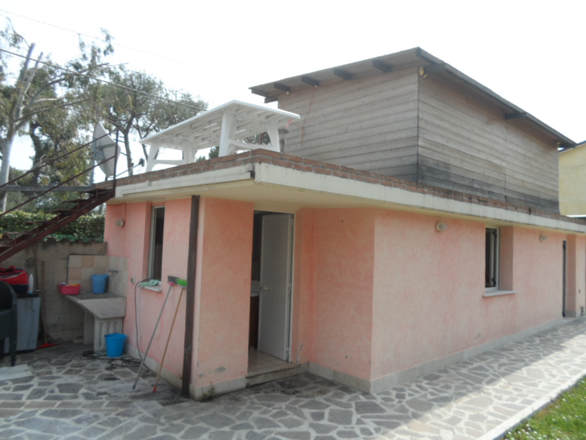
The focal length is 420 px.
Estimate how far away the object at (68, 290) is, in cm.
669.2
